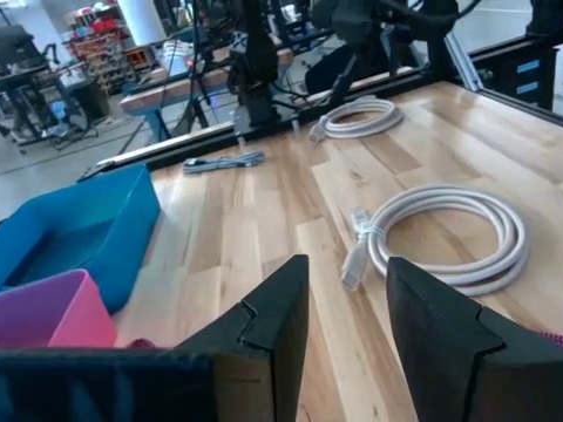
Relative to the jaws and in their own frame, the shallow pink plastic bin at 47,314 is 0.26 m to the left, 0.15 m down and 0.20 m forward.
